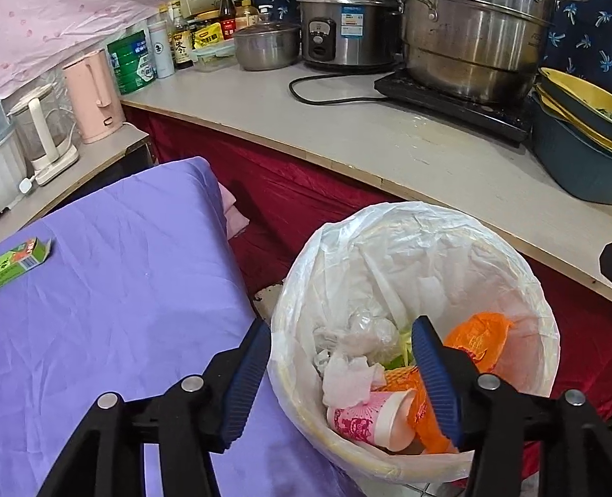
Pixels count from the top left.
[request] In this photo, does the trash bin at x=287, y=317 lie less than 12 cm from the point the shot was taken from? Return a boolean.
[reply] false
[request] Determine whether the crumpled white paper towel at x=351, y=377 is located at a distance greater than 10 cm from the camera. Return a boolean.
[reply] true
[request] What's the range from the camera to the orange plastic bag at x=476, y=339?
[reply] 26.0 cm
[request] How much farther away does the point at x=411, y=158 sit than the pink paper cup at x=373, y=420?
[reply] 11.1 cm
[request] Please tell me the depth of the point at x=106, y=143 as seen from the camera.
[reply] 64.8 cm
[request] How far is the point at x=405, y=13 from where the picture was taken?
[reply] 38.6 cm
